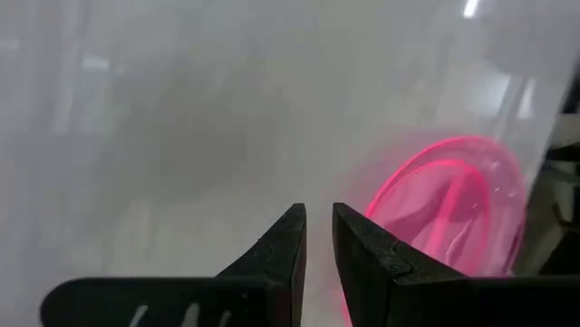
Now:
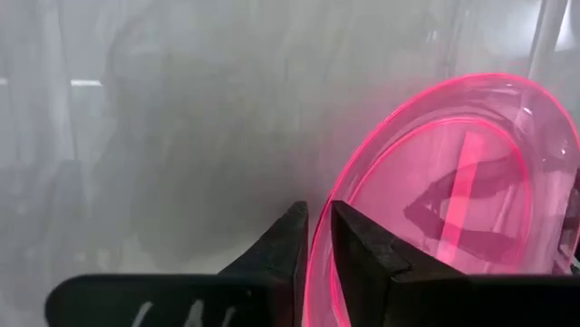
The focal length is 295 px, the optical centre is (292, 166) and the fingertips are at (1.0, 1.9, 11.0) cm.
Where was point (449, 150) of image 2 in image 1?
[439, 183]
